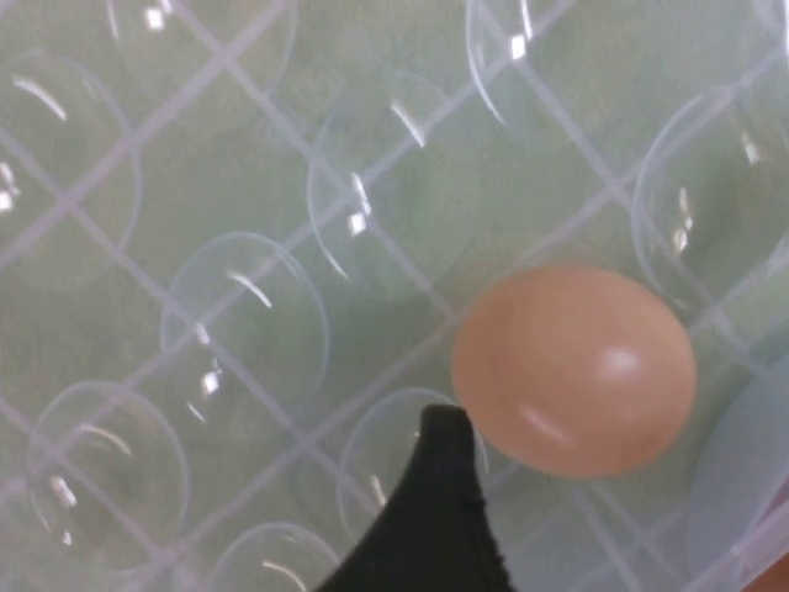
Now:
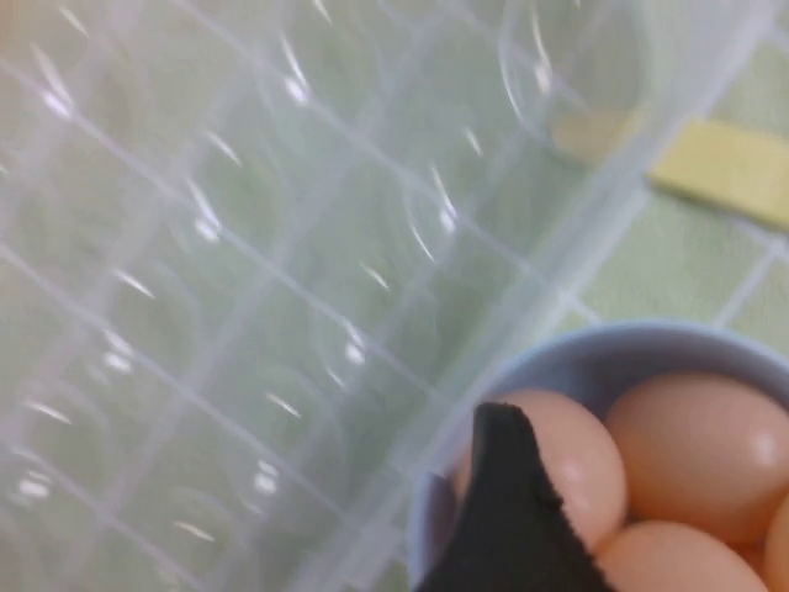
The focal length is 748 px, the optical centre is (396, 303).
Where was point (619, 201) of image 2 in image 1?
out of view
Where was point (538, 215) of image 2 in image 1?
out of view
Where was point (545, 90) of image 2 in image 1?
out of view
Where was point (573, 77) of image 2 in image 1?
out of view
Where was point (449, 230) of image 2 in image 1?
out of view
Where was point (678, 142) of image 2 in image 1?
out of view
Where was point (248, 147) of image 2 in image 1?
out of view
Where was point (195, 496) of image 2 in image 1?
hidden
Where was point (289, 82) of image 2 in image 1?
out of view
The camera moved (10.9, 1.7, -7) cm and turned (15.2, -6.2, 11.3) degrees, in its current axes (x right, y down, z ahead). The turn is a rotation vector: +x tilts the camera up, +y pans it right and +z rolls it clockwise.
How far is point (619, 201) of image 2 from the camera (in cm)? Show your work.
Match in image 1: out of view, so can't triangulate
Estimated depth ≈ 23.0 cm
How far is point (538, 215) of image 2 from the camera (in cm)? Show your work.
Match in image 1: out of view, so can't triangulate
Estimated depth ≈ 23.3 cm
